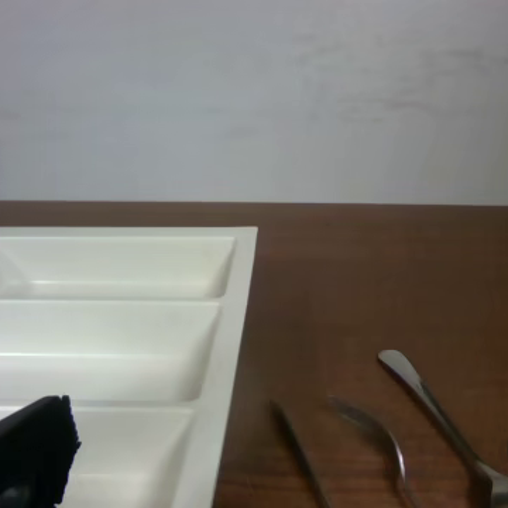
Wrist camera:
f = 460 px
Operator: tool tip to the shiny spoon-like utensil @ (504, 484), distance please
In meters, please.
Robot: approx. 0.229 m
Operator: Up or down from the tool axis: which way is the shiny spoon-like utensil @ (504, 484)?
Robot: down
